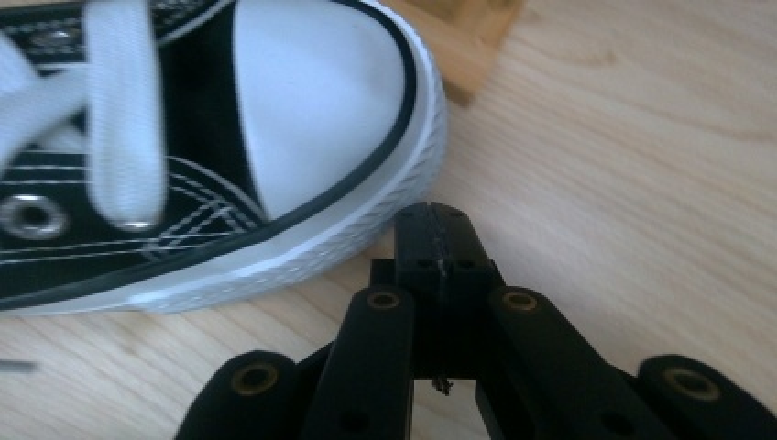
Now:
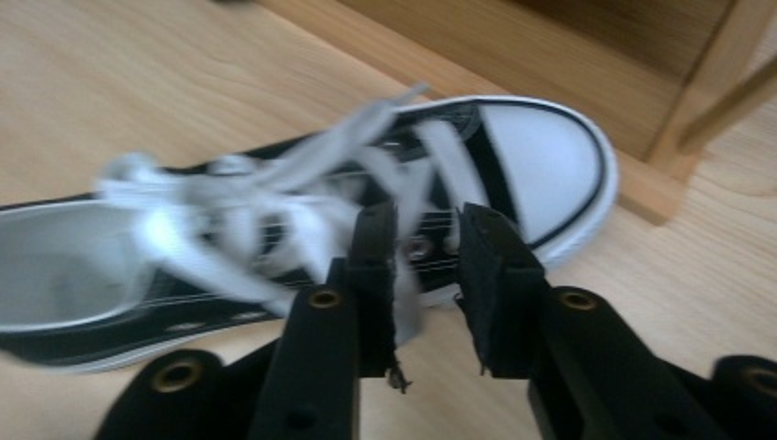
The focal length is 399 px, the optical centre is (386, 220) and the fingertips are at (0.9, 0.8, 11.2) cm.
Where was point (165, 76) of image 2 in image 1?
out of view
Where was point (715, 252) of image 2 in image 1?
[535, 135]
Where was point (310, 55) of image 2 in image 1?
out of view
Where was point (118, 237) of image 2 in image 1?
out of view
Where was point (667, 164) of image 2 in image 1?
[476, 22]
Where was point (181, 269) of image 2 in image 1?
out of view
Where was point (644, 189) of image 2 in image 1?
[447, 59]
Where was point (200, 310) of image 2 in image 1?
out of view
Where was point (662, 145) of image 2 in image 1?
[471, 1]
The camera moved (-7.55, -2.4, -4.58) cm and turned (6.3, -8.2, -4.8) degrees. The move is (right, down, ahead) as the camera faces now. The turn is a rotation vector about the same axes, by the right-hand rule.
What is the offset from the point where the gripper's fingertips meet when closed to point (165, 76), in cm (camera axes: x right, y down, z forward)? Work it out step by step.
Match in image 1: out of view, so can't triangulate
Estimated depth: about 22.4 cm
Right of the camera = (x - centre x) * depth / focal length = (165 - 386) * 22.4 / 399 = -12.4 cm
Down from the camera = (y - centre y) * depth / focal length = (76 - 220) * 22.4 / 399 = -8.1 cm
Offset = (right, down, depth) - fingertips = (-12.4, -8.1, 22.4) - (0.9, 0.8, 11.2) = (-13.3, -8.9, 11.2) cm
Between the fingers? no
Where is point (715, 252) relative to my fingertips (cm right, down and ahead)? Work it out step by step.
Match in image 1: (535, 135)
Lens distortion: small
Without the rotation = (535, 135) rotated by (-6.3, 8.2, 4.8) degrees = (606, 192)
Parallax in x = 606 - 715 = -109 px
Pixels from centre = 606 - 386 = 220 px
Depth = (focal length * move right - pixels from centre * move ahead) / parallax = (399 * (-7.55) - 220 * (-4.58)) / (-109) = (-3012.45 - (-1007.6)) / (-109) = -2004.85 / (-109) = 18.4 cm
Right of the camera: about 15.4 cm
Down from the camera: about 1.5 cm
Offset = (right, down, depth) - fingertips = (15.4, 1.5, 18.4) - (0.9, 0.8, 11.2) = (14.5, 0.7, 7.2) cm
Between the fingers? no
